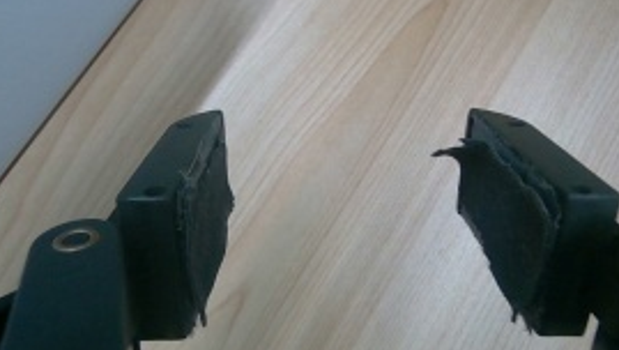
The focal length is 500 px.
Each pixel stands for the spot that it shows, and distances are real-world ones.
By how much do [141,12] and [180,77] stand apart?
33 mm

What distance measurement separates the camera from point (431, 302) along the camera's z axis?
175 millimetres

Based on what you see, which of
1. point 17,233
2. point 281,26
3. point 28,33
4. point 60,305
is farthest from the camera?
point 281,26

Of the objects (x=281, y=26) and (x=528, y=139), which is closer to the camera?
(x=528, y=139)

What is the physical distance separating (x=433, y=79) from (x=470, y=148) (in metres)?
0.09

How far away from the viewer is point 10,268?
17.1 cm

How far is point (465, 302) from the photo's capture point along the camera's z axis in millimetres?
176

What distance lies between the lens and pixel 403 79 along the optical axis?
0.637 feet

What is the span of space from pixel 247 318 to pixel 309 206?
4.4cm

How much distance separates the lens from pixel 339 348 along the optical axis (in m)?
0.17

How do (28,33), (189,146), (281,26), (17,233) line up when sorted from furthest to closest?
(281,26) → (17,233) → (28,33) → (189,146)

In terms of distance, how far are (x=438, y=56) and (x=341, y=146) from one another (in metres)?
0.06

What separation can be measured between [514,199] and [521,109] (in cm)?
11.9

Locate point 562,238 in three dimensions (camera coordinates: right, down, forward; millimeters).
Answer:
(39, 10, 76)

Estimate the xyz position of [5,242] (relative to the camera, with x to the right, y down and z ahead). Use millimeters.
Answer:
(-105, 24, 173)

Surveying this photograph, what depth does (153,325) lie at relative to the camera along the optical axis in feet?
0.27

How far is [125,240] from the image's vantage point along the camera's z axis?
77mm

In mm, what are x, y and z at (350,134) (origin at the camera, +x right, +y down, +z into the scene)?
(16, -15, 188)

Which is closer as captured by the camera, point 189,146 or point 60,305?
point 60,305

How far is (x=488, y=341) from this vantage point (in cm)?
17.3

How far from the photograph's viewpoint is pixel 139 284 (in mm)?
80

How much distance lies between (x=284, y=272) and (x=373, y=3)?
0.11 meters
